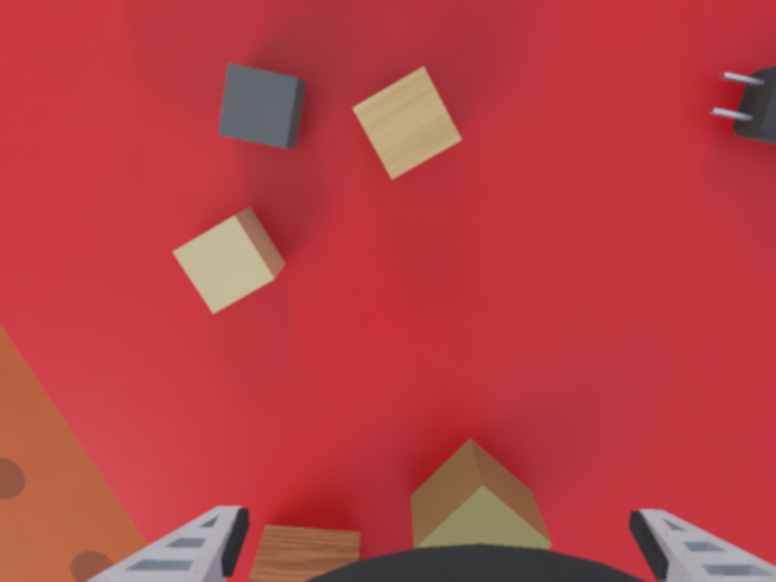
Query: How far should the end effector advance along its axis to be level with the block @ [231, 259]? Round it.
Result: Looks like 4 in.
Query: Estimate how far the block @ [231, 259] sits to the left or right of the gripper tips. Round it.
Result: 3 in left to line up with the block @ [231, 259].
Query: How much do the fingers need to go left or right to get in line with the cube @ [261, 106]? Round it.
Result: I'd say 2 in left.
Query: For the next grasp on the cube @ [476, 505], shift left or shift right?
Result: Right, I think.
